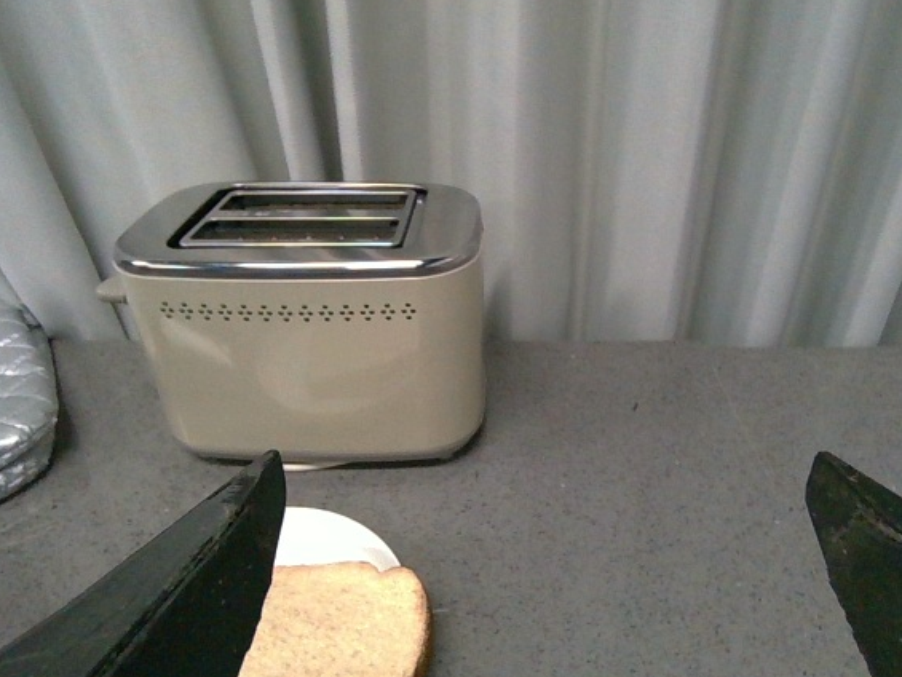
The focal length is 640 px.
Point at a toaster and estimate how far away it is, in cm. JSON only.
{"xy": [312, 336], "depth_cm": 42.6}
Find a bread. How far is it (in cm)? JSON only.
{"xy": [337, 629], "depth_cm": 35.8}
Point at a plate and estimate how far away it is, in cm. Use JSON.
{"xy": [331, 538], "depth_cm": 42.7}
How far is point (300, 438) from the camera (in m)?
0.478
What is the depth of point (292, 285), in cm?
40.5
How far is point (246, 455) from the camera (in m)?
0.493
